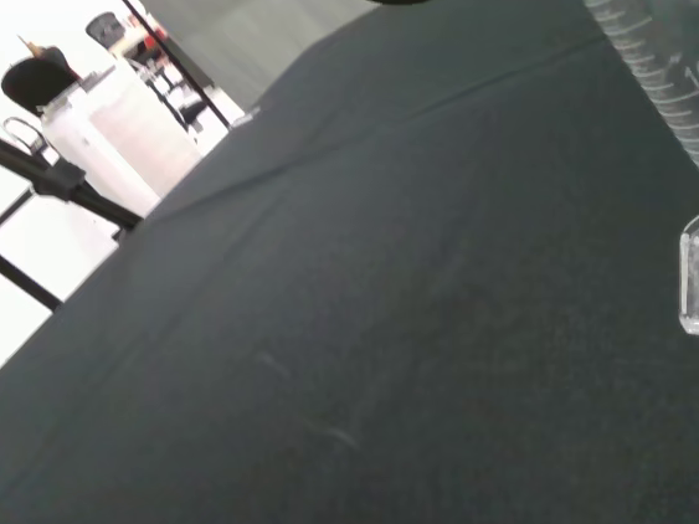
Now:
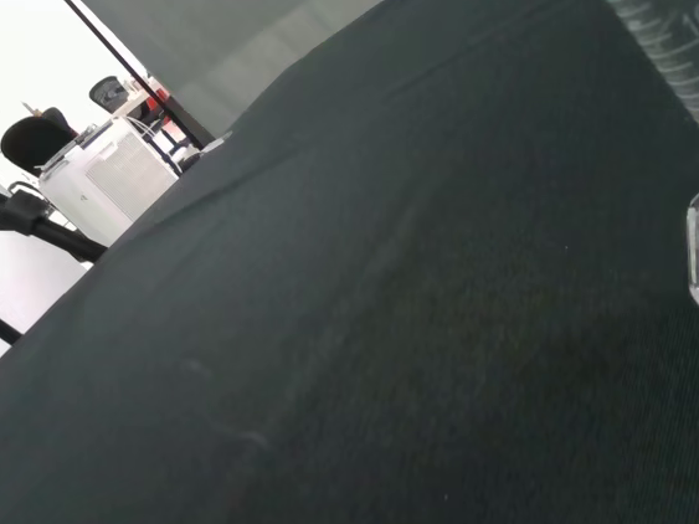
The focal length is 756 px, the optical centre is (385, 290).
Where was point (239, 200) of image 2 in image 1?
[283, 192]
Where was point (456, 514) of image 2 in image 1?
[528, 520]
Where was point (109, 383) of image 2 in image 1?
[180, 364]
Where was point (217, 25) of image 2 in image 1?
out of view
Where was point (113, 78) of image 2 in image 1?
[110, 14]
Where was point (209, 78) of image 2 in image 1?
[217, 30]
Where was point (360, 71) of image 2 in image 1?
[396, 69]
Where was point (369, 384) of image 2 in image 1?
[442, 401]
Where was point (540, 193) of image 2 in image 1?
[585, 244]
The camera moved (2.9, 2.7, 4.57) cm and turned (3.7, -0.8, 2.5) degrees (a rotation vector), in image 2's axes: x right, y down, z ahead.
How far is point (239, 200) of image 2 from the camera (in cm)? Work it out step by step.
In image 1: (283, 192)
Lens distortion: small
Without the rotation = (283, 192) rotated by (-3.7, 0.8, -2.5) degrees = (291, 246)
Parallax in x = 291 − 239 = 52 px
Pixels from centre = 291 − 385 = -94 px
Depth = (focal length × move right − pixels from centre × move ahead) ÷ parallax = (756 × 2.9 − (-94) × 4.57) ÷ 52 = (2192.4 − (-429.58)) ÷ 52 = 2621.98 ÷ 52 = 50.4 cm
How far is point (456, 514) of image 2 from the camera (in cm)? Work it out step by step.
In image 1: (528, 520)
Lens distortion: small
Without the rotation = (528, 520) rotated by (-3.7, 0.8, -2.5) degrees = (553, 568)
Parallax in x = 553 − 456 = 97 px
Pixels from centre = 553 − 385 = 168 px
Depth = (focal length × move right − pixels from centre × move ahead) ÷ parallax = (756 × 2.9 − 168 × 4.57) ÷ 97 = (2192.4 − 767.76) ÷ 97 = 1424.64 ÷ 97 = 14.7 cm
